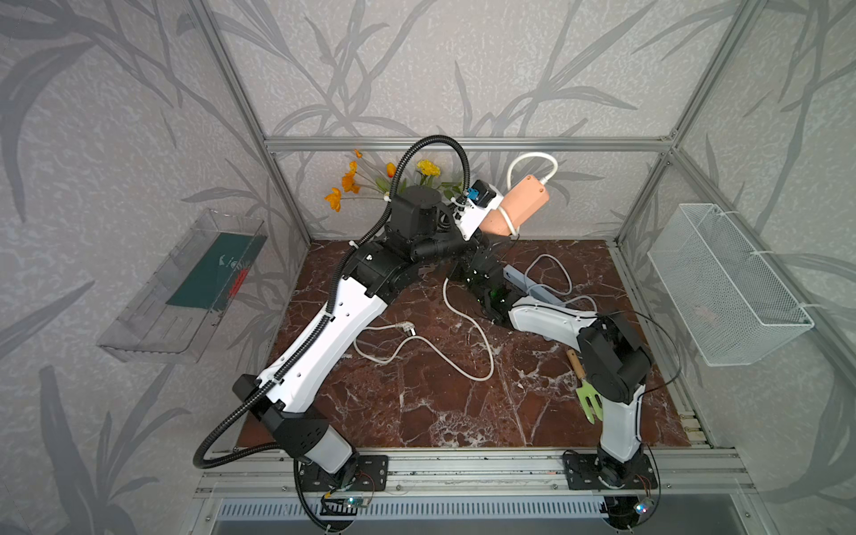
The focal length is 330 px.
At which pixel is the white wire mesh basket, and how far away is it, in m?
(740, 316), 0.623 m
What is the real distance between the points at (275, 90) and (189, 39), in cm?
18.5
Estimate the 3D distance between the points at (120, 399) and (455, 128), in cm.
94.2
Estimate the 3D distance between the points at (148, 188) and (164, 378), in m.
0.374
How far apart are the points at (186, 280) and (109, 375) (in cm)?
21.2
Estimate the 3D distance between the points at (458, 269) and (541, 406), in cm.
41.6
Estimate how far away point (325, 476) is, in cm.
69.1
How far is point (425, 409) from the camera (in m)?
0.847
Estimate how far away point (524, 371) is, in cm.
91.4
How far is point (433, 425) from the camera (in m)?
0.821
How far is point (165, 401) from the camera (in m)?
0.657
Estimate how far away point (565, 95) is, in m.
0.882
